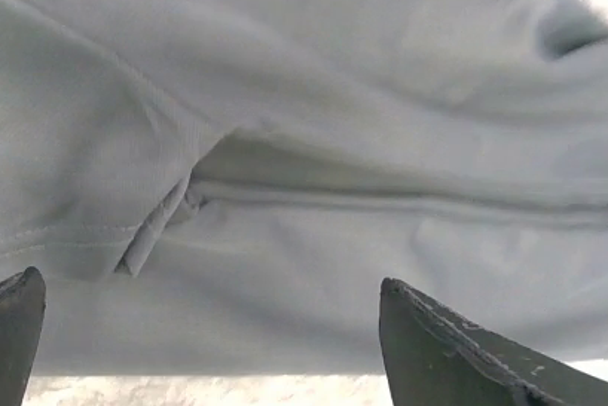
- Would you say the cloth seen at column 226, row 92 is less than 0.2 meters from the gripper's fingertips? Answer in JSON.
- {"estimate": true}
